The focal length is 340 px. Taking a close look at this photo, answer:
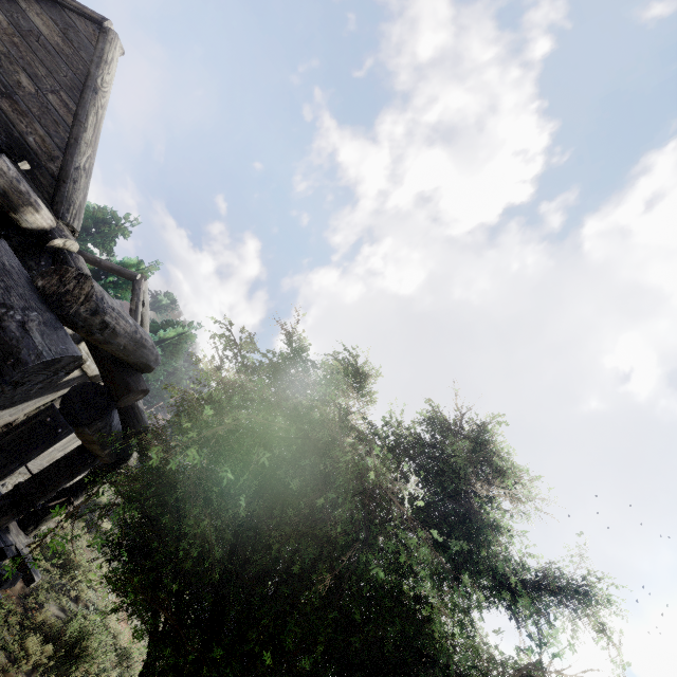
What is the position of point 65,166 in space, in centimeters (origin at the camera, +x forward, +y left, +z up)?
(536, 433, 272)

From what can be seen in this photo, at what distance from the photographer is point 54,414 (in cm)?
400

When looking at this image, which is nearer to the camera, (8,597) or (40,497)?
(40,497)

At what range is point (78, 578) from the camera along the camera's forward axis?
1156 centimetres

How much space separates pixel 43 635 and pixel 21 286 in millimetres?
11244

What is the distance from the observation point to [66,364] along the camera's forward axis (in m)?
2.53

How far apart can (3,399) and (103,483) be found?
1.18 meters

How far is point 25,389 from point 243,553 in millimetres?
2883

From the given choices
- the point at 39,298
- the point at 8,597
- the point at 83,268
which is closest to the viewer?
the point at 39,298

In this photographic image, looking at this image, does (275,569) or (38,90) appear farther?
(38,90)

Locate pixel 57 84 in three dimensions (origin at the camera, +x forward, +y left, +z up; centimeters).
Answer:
(600, 498, 451)

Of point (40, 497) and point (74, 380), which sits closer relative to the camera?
point (40, 497)

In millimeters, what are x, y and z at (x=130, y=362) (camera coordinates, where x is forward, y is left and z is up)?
(4367, 2682, -307)

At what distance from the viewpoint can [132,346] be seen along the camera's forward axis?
156 inches

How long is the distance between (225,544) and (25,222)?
4774mm

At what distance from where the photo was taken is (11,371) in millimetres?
2160

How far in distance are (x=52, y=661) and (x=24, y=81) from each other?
1244cm

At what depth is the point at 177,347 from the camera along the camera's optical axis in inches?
1318

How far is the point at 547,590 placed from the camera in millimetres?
4812

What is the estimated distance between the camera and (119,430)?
5465mm

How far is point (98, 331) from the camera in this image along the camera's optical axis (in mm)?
3166

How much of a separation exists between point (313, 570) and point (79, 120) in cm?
779

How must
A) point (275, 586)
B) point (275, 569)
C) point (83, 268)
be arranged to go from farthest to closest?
point (83, 268) > point (275, 569) > point (275, 586)
